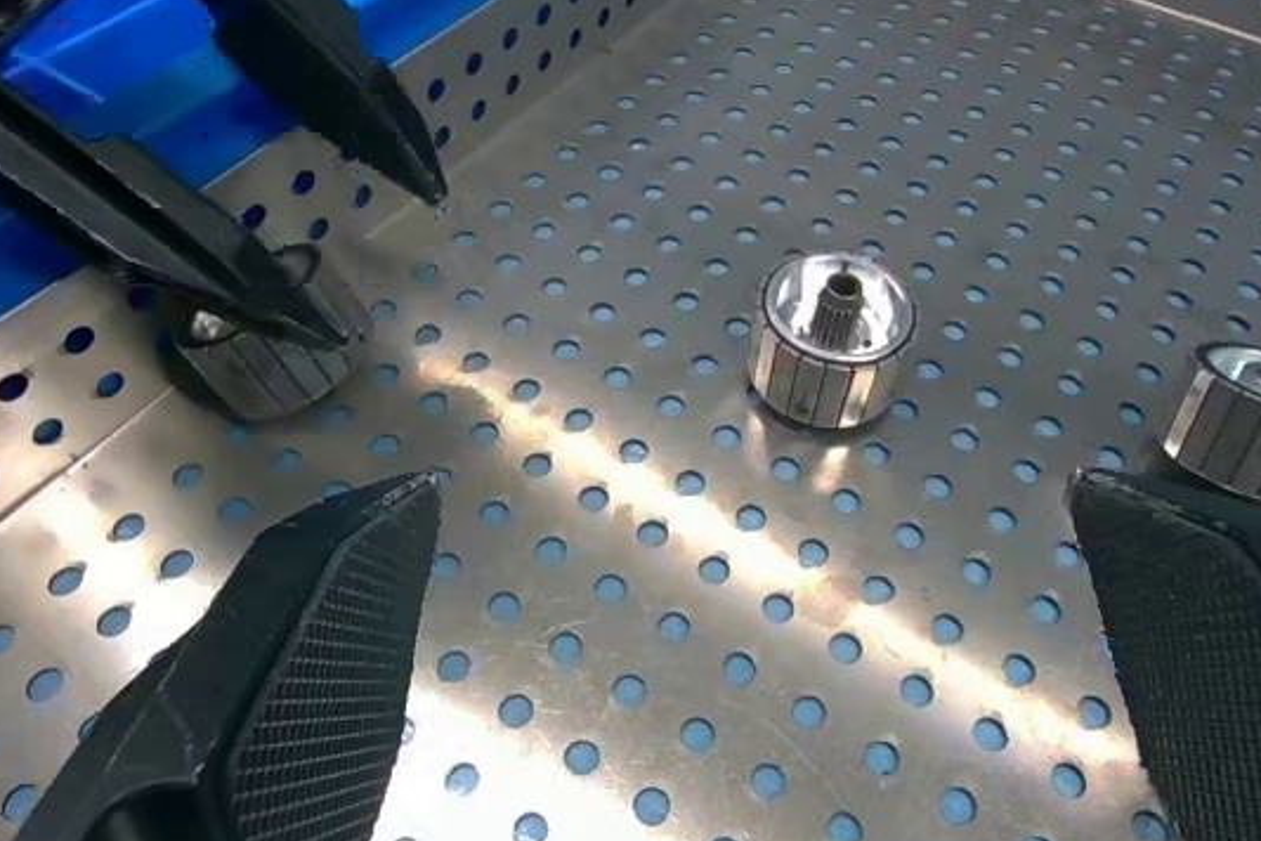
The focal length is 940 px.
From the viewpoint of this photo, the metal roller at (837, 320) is 21 centimetres away.
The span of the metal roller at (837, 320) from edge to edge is 3 centimetres.
